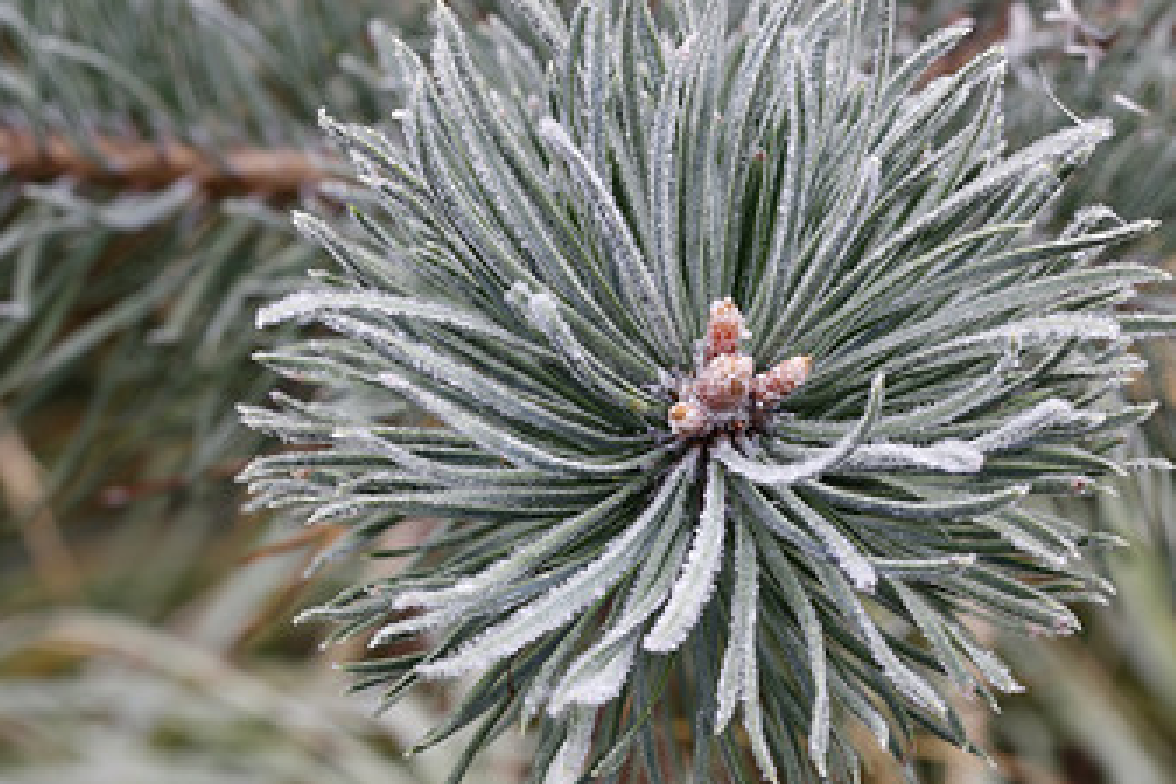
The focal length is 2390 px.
distance from camera to the spot at pixel (x=187, y=187) in metres? Number only. 0.309
distance from camera to the evergreen sprig at (x=624, y=337) in metres? Number only. 0.242
distance from camera to the spot at pixel (x=264, y=159) in metres? Number only. 0.311
distance from camera to the spot at pixel (x=502, y=176) in metres? Number only. 0.241
distance from camera to the spot at pixel (x=558, y=211) in metres? Number only. 0.243
If you stretched a string from the spot at pixel (x=264, y=159) straight to the evergreen sprig at (x=624, y=337), how long would it be in metres? Number only. 0.085
